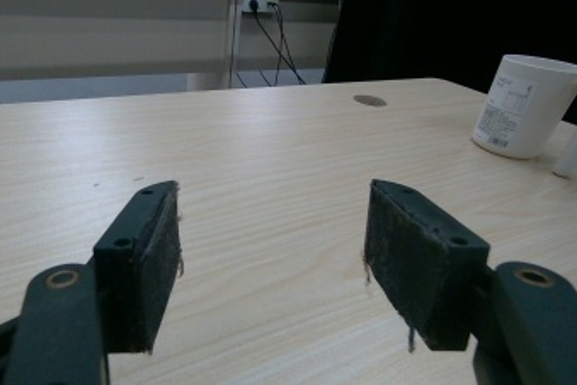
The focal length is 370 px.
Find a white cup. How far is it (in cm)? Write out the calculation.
Pixel: (526, 104)
Edges: (530, 157), (563, 62)
Span in the image = sqrt((563 - 530)**2 + (157 - 62)**2) = 101 px
Physical span ~ 10.4 cm
Distance = focal length * physical span / span in the image = 370 * 10.4 / 101 = 38.1 cm
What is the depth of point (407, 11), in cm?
122.5
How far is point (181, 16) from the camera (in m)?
1.499
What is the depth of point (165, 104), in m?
0.448
